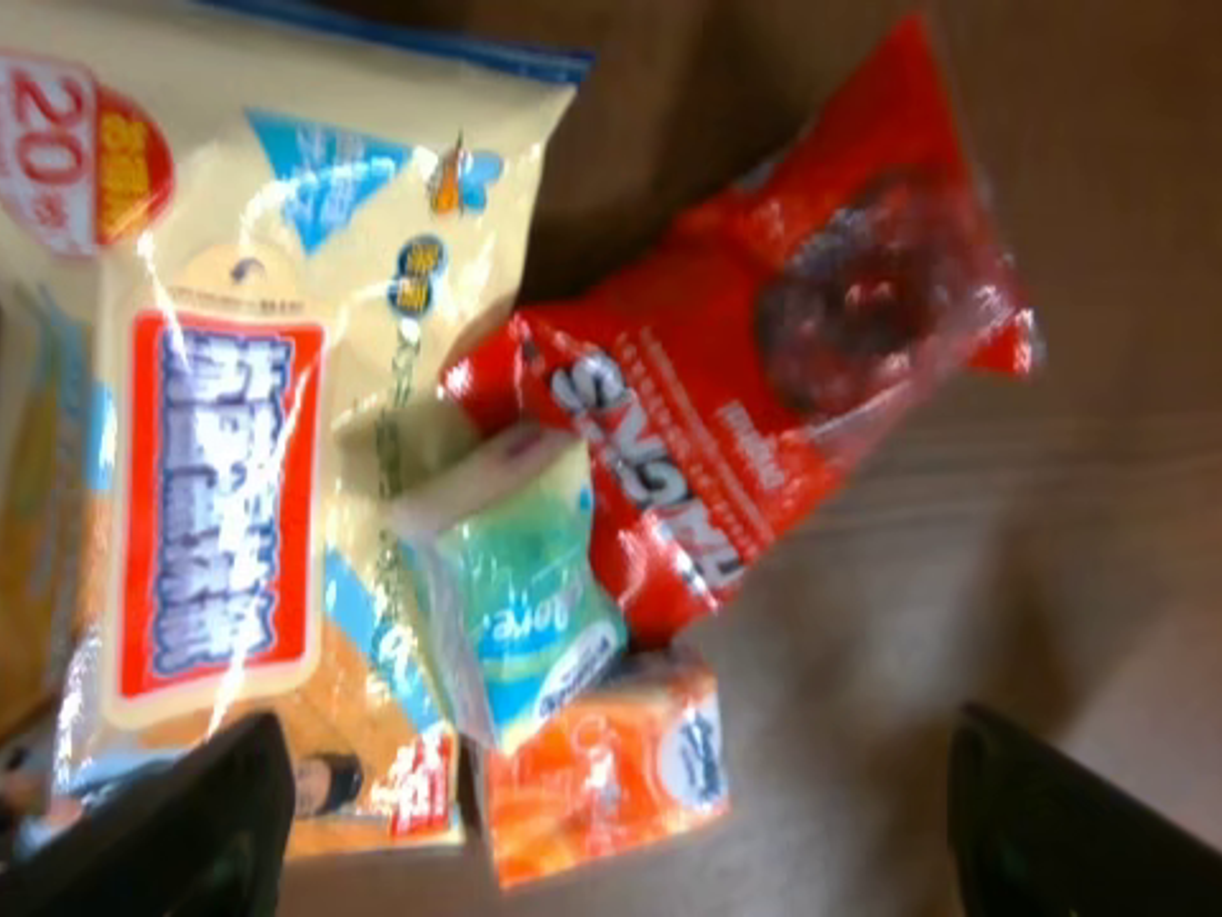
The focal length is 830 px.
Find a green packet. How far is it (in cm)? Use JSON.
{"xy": [523, 627], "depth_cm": 20.1}
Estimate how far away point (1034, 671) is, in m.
0.334
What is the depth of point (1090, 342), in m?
0.315
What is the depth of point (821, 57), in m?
0.256
